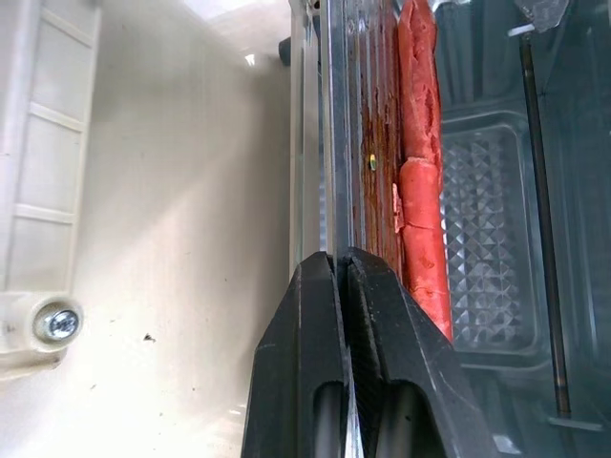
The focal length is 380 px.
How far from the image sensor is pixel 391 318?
6.6cm

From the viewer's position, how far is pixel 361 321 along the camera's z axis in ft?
0.226

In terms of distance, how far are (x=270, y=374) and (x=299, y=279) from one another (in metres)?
0.023

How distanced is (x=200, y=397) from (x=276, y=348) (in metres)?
0.155

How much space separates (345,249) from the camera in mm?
92

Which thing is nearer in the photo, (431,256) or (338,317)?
(338,317)

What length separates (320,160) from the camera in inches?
4.07

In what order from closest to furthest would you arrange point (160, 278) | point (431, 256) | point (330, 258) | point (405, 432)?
1. point (405, 432)
2. point (330, 258)
3. point (431, 256)
4. point (160, 278)

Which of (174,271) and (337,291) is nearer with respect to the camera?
(337,291)

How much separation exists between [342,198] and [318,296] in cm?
3.1

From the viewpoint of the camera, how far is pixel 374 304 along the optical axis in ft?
0.222

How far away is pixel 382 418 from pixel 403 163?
103mm

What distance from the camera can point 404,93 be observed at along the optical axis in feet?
0.491

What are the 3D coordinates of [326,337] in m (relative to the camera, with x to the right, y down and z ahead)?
(0.004, 0.018, 0.063)

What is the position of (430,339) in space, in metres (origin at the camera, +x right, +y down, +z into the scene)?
(0.022, 0.019, 0.063)

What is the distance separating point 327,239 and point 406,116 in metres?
0.079

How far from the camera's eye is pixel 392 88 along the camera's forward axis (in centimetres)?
14.6

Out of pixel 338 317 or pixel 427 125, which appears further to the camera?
pixel 427 125

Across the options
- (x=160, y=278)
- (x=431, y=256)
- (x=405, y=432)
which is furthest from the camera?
(x=160, y=278)

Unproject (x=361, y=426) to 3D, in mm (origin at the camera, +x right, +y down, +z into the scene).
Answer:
(11, 35, 66)

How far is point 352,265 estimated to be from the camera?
0.081 meters

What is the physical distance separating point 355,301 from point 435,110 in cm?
10.2

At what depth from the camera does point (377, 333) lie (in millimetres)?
63
